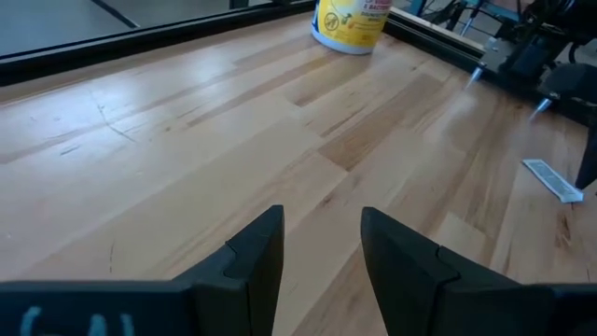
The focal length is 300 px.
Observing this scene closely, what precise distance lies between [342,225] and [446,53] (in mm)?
442

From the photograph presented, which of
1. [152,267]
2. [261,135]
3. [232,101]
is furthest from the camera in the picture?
[232,101]

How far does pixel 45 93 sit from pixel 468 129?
448mm

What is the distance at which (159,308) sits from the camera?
3.5 cm

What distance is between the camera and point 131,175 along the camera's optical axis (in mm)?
222

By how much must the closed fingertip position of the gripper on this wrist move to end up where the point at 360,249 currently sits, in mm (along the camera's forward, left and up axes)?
(108, -33, -38)

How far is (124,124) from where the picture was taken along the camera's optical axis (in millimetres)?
258

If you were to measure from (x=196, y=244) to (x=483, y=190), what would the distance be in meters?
0.267

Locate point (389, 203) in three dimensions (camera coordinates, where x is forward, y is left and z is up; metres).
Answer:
(0.257, -0.075, -0.027)

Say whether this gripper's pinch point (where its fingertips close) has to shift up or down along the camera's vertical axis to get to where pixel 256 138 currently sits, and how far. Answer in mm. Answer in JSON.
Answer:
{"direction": "up", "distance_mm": 49}

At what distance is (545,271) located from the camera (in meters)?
0.238

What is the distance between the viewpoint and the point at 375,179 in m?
0.273

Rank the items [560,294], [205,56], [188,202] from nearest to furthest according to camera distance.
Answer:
[560,294] → [188,202] → [205,56]

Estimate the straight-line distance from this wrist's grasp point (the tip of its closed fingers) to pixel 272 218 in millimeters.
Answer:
26

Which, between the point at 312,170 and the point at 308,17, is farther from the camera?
the point at 308,17

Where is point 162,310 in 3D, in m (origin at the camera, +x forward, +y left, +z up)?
(0.035, 0.016, -0.016)

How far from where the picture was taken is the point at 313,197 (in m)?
0.244

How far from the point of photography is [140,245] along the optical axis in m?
0.186

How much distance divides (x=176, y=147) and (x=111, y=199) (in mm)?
67

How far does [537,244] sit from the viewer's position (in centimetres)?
25.7

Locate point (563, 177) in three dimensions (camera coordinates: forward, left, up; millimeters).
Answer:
(338, -298, -8)

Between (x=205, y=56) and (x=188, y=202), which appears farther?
(x=205, y=56)

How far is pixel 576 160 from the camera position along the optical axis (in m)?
0.374

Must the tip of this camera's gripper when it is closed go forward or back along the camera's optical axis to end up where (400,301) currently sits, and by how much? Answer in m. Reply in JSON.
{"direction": "back", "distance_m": 0.033}

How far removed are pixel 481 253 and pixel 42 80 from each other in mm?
412

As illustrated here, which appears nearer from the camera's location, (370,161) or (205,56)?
(370,161)

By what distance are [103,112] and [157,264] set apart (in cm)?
16.2
